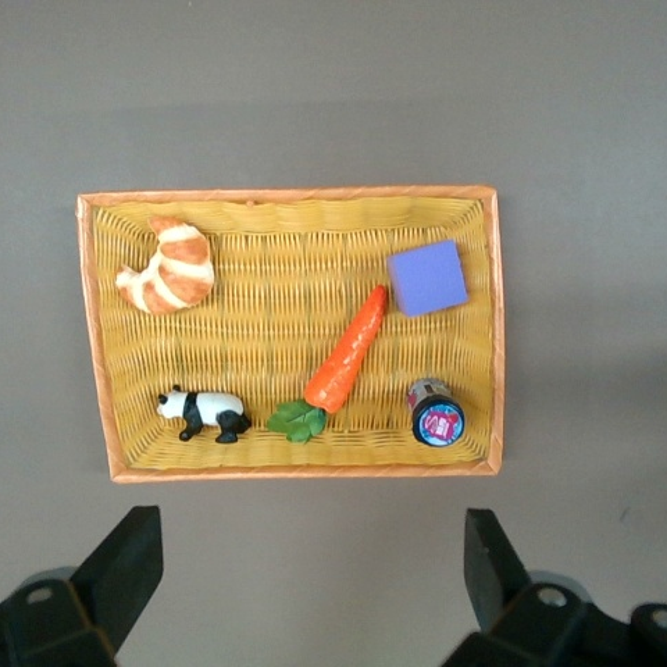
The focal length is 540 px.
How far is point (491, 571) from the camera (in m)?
0.121
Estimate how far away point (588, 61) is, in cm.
54.4
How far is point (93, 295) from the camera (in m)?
0.510
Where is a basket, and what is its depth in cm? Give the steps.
Location: (300, 256)
Edges: (90, 337), (503, 329)
Apparent size = sqrt((503 - 90)^2 + (337 - 329)^2) = 413 px
Actual size: about 39.4 cm
Distance from the camera = focal length * actual size / apparent size = 540 * 39.4 / 413 = 51.5 cm
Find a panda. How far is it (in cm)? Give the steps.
Location: (200, 409)
Edges: (158, 409), (249, 425)
Apparent size = sqrt((249 - 158)^2 + (425 - 409)^2) = 92 px
Actual size: about 9.6 cm
Distance from the camera = focal length * actual size / apparent size = 540 * 9.6 / 92 = 56.3 cm
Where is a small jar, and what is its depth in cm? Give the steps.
Location: (439, 417)
Edges: (413, 416), (460, 407)
Apparent size = sqrt((460 - 413)^2 + (416 - 407)^2) = 48 px
Actual size: about 4.5 cm
Distance from the camera = focal length * actual size / apparent size = 540 * 4.5 / 48 = 50.6 cm
